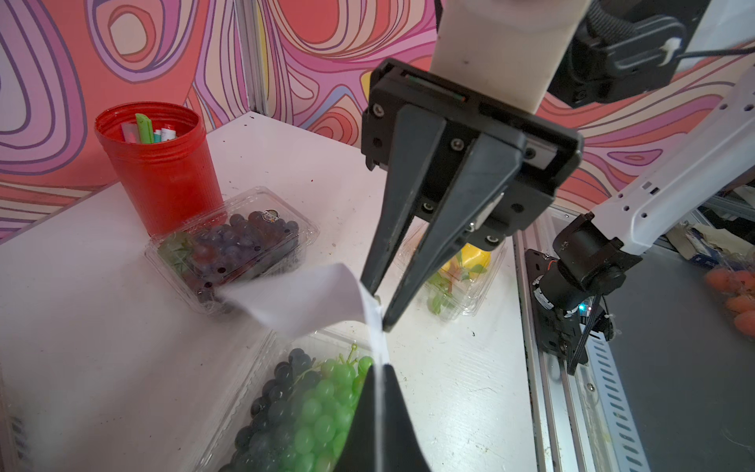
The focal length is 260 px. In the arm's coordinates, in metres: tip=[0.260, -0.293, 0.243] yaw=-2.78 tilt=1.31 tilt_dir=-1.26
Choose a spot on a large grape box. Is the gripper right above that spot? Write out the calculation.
Large grape box: at (247, 240)
Spot straight below the gripper: below the image
Offset right in the image ~ -0.139 m
Offset up in the image ~ 0.204 m
Image right, in the arm's axes = (cos(yaw), sin(yaw)) = (cos(-2.78), sin(-2.78)) = (-0.935, -0.354)
Image up, in the arm's axes = (-sin(yaw), cos(yaw)) = (0.354, -0.935)
Move = offset right * image right + offset up * image up = -0.139 * (-0.935, -0.354) + 0.204 * (0.354, -0.935) = (0.202, -0.142) m
New position = tip + move = (0.260, -0.293) + (0.202, -0.142) = (0.462, -0.435) m
Distance to move = sqrt(0.202**2 + (-0.142)**2) = 0.247 m
Lined up (within 0.02 m)? 0.247 >= 0.02, so no
